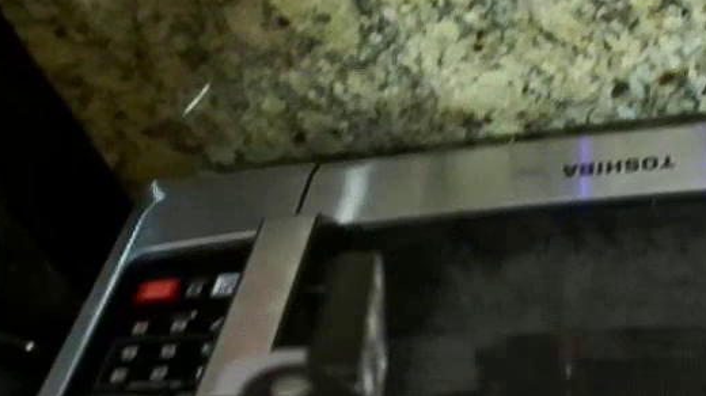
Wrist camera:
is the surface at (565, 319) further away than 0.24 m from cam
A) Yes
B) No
A)
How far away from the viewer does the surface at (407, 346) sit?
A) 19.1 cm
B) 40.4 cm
B)
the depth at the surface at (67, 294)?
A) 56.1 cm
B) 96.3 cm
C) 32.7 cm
A)
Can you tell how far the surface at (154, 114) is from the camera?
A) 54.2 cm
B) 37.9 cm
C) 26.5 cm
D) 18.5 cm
A)
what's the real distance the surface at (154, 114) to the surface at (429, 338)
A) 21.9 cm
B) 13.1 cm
A)
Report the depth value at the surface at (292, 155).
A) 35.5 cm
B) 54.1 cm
B)
